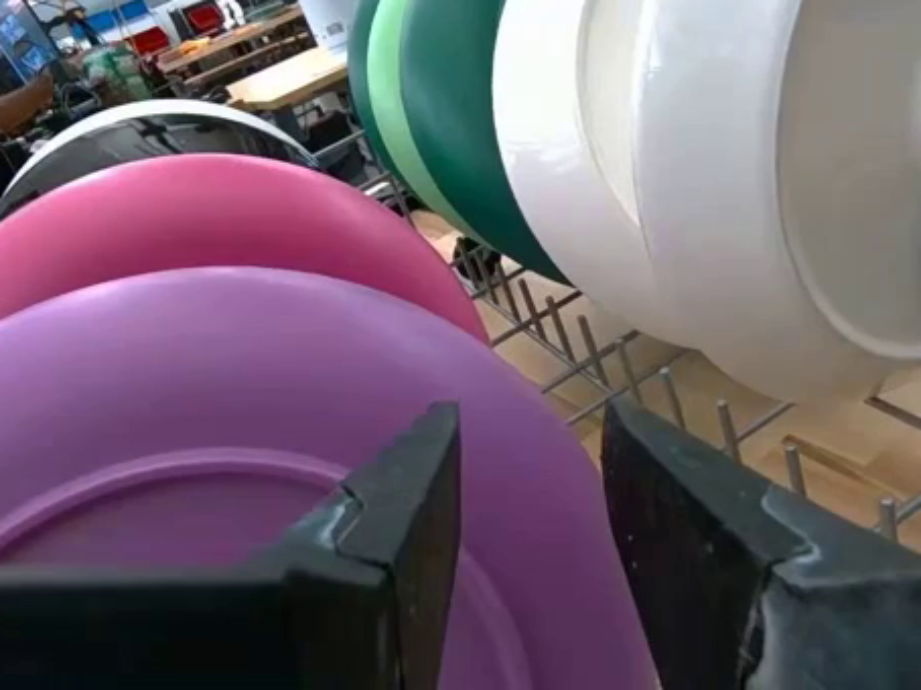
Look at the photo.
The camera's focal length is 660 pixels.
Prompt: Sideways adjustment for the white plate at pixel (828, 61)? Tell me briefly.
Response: 0.08 metres to the right, more or less.

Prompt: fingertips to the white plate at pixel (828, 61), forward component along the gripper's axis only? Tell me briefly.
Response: The white plate at pixel (828, 61): 0.09 metres.

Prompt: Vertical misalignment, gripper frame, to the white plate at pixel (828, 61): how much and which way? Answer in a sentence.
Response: Moving 0.06 metres up aligns it.

